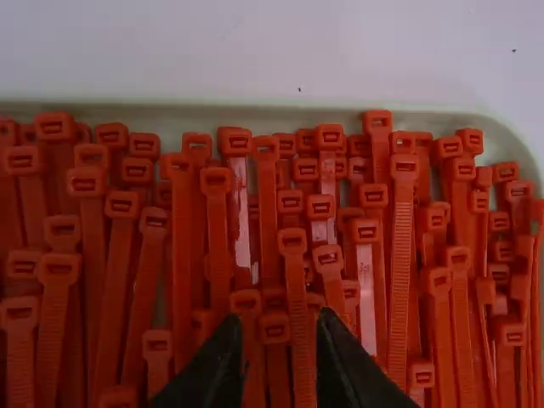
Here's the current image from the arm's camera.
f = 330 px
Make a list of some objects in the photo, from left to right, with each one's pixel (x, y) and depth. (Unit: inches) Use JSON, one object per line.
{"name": "red cable tie", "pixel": [20, 314], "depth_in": 3.5}
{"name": "red cable tie", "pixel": [26, 164], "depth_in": 3.6}
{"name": "red cable tie", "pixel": [56, 132], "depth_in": 3.8}
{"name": "red cable tie", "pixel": [57, 272], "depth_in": 3.5}
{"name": "red cable tie", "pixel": [63, 232], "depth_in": 3.7}
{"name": "red cable tie", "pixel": [87, 184], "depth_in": 3.6}
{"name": "red cable tie", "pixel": [115, 135], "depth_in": 4.1}
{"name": "red cable tie", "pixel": [122, 207], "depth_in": 3.8}
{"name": "red cable tie", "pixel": [154, 222], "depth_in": 3.9}
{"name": "red cable tie", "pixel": [179, 168], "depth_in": 4.0}
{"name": "red cable tie", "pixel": [215, 183], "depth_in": 4.0}
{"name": "red cable tie", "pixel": [235, 144], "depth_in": 4.1}
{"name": "red cable tie", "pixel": [246, 303], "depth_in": 4.0}
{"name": "red cable tie", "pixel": [265, 153], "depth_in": 4.3}
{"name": "red cable tie", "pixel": [291, 242], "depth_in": 4.2}
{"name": "red cable tie", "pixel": [365, 233], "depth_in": 4.2}
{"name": "red cable tie", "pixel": [404, 167], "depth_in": 4.4}
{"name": "red cable tie", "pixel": [435, 282], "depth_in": 4.4}

